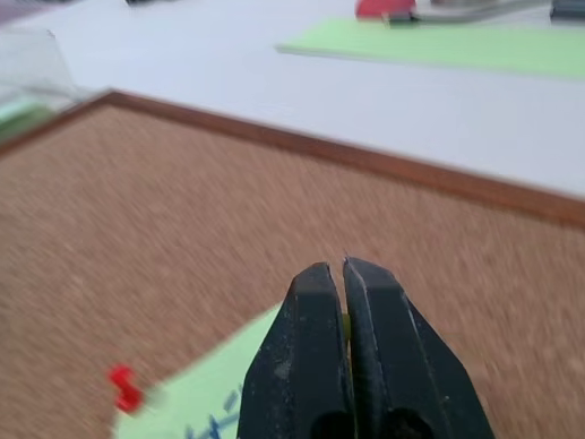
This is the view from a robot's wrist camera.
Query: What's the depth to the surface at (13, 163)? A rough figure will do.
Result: 274 millimetres.
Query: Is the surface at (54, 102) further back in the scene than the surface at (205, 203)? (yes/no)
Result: Yes.
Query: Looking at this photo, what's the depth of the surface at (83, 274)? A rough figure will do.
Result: 182 millimetres.
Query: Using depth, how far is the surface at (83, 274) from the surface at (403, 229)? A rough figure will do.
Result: 132 millimetres.
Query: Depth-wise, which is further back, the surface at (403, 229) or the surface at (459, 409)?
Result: The surface at (403, 229).
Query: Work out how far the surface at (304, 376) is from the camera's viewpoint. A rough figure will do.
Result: 63 millimetres.
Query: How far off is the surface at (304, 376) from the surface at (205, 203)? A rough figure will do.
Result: 159 millimetres.
